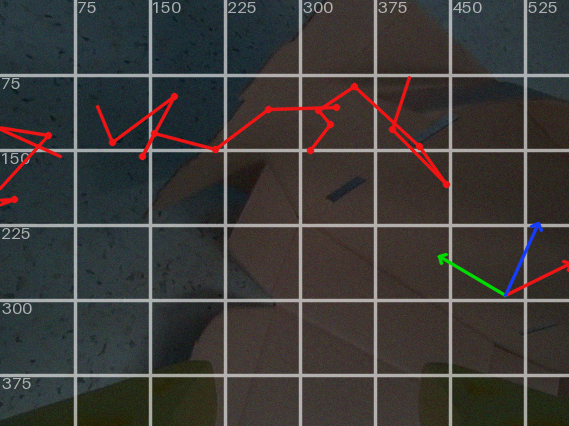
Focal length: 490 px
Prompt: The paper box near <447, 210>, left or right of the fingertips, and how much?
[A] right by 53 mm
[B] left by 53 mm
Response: A

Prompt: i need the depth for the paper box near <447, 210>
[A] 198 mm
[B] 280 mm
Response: A

